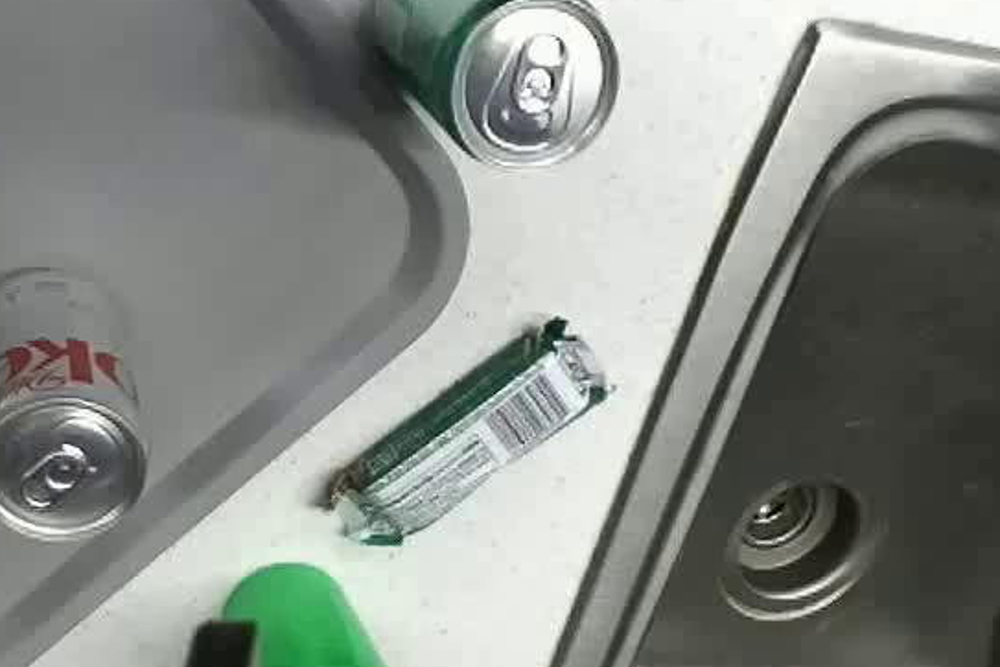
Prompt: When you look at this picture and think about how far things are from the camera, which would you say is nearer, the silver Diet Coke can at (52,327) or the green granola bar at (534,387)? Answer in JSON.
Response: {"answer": "silver Diet Coke can"}

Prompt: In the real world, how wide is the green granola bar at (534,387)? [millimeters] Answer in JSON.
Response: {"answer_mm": 41}

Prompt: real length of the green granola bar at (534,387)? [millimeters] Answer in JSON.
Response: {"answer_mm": 132}

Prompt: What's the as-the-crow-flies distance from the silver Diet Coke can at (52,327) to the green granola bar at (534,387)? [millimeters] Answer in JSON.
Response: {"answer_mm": 207}

